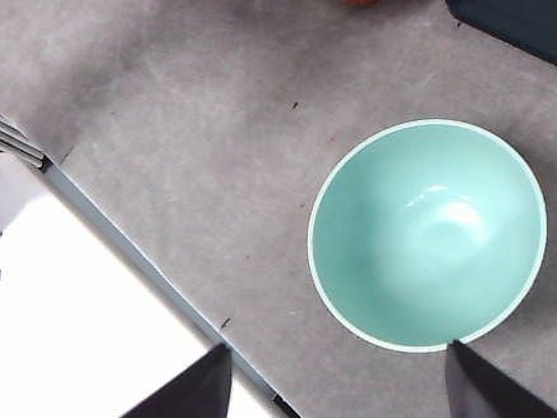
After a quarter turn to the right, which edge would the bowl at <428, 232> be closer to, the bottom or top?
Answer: Bottom
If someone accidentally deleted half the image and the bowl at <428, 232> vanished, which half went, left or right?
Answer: Right
